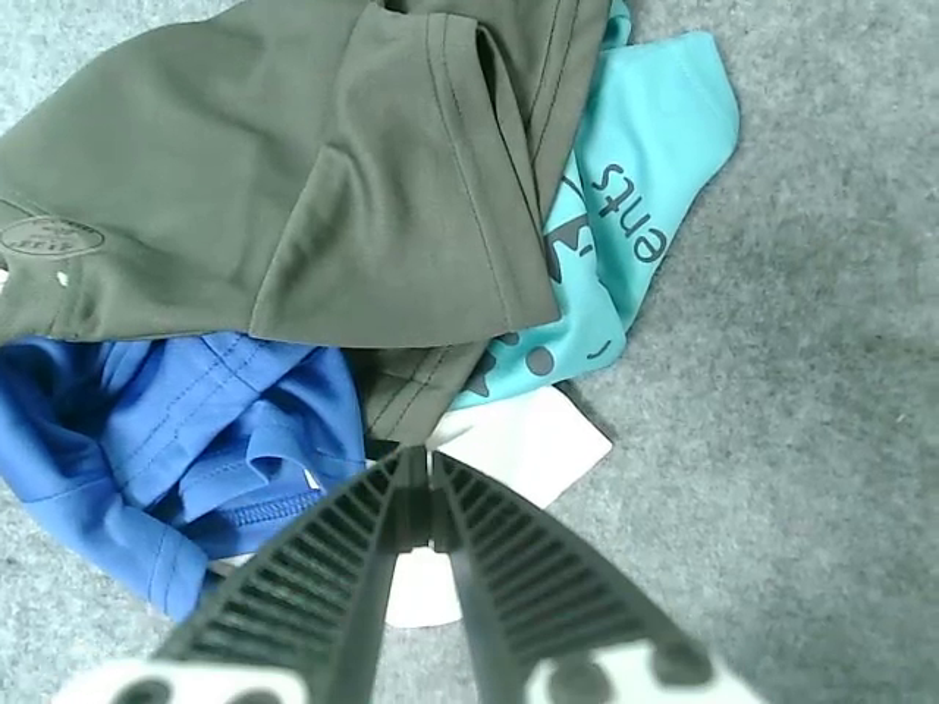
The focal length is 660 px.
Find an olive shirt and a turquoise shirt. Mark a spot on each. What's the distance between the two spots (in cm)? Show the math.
Olive shirt: pixel (294, 175), depth ≈ 24.1 cm
Turquoise shirt: pixel (644, 204), depth ≈ 25.0 cm
Offset across the image ≈ 13.0 cm
Depth offset = 25.0 - 24.1 = 0.9 cm
Straight-line distance = √(offset across the image² + depth offset²) = √(13.0² + 0.9²) = 13.0 cm
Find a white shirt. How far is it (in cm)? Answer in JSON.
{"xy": [520, 440], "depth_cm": 24.9}
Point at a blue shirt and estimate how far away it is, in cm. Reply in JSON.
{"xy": [162, 440], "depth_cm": 22.0}
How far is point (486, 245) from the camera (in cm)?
22.9
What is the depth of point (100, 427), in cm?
23.5
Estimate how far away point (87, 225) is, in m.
0.228
